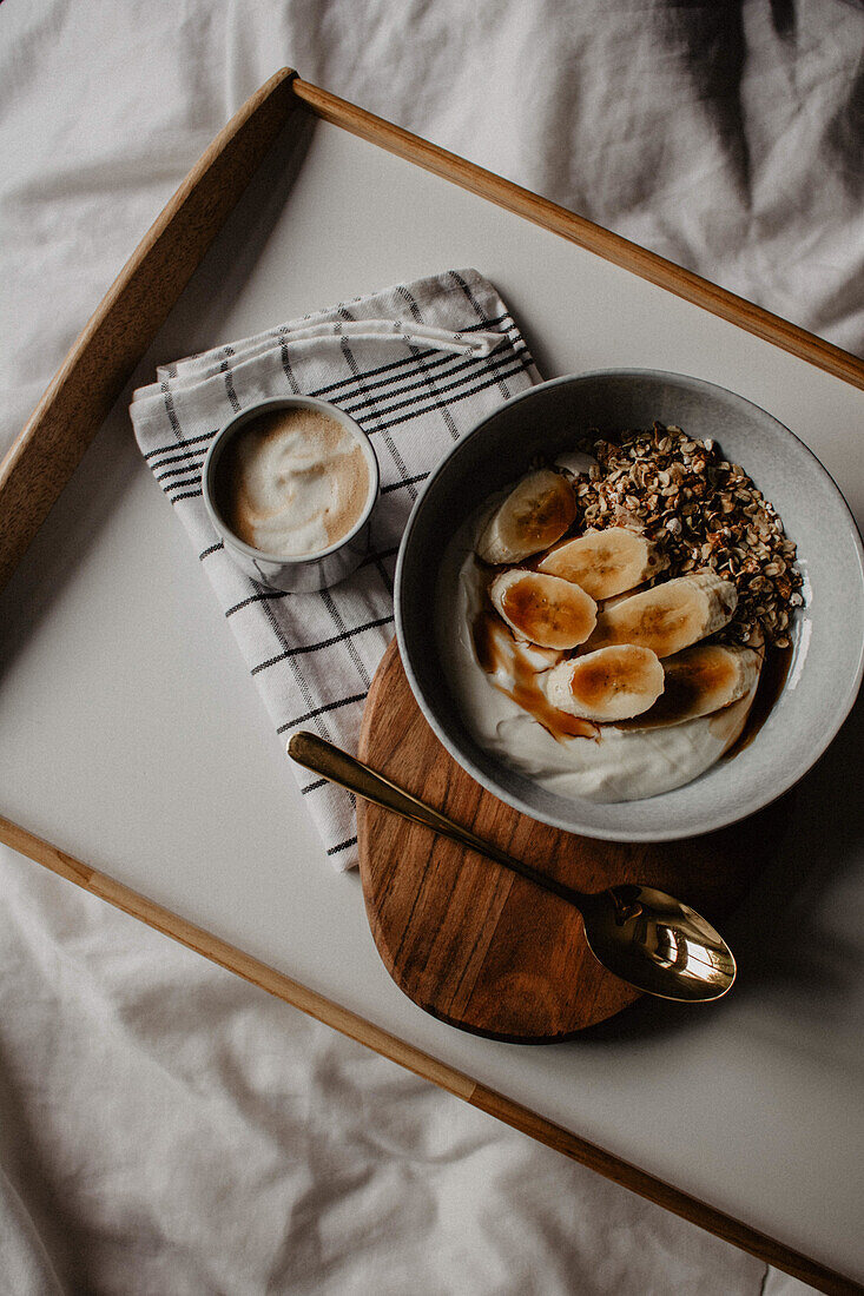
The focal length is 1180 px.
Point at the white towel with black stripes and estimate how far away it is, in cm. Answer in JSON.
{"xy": [410, 430], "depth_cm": 48.1}
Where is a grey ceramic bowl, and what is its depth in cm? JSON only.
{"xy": [812, 622], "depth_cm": 43.3}
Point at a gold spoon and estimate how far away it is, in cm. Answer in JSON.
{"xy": [607, 914], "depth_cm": 43.7}
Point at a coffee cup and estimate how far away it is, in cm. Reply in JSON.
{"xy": [292, 493], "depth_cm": 44.8}
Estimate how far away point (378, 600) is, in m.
0.47
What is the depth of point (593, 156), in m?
0.60
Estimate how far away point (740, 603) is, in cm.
43.1
